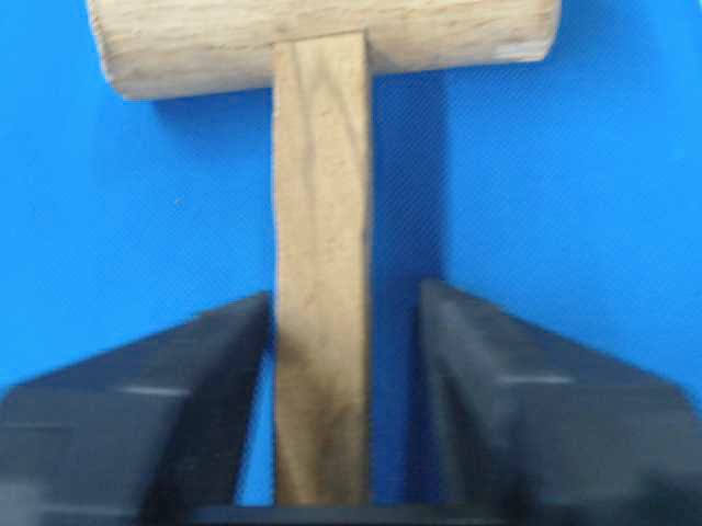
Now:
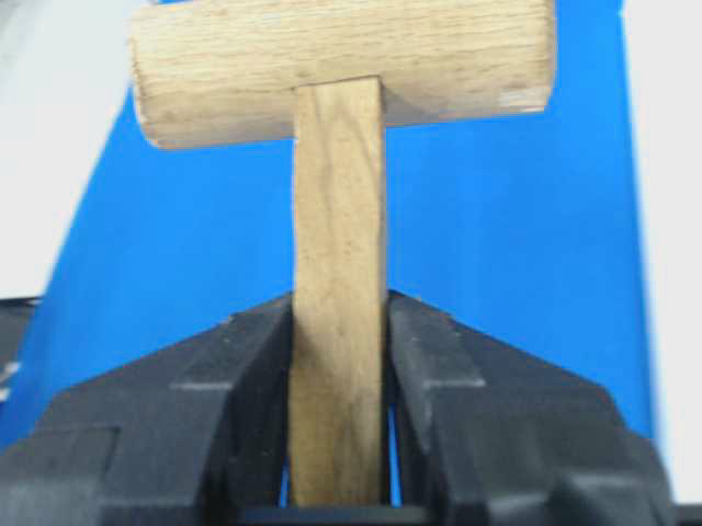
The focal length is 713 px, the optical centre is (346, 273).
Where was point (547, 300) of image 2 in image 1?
[573, 67]
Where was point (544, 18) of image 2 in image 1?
out of view
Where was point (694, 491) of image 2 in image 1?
out of view
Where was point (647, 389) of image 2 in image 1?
out of view
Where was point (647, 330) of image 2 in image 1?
out of view
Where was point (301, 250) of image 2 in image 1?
moved
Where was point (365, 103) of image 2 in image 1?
moved
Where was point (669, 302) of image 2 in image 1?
out of view
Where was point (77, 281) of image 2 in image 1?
out of view
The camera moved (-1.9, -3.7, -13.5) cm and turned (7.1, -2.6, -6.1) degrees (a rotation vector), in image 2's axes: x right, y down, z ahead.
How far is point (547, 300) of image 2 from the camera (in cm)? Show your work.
Same point in image 1: (573, 67)
Lens distortion: small
Corrected for the turn = (573, 67) rotated by (-7.1, 2.6, 6.1) degrees = (619, 184)
Parallax in y = 184 - 300 = -116 px
Pixels from centre = 184 - 273 = -89 px
Depth = (focal length · move down - pixels from centre · move ahead) / parallax = (713 · (-3.7) - (-89) · (-13.5)) / (-116) = (-2638.1 - 1201.5) / (-116) = -3839.6 / (-116) = 33.1 cm
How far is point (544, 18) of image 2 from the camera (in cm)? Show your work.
Same point in image 1: out of view, so can't triangulate
Depth by eye ≈ 13.2 cm
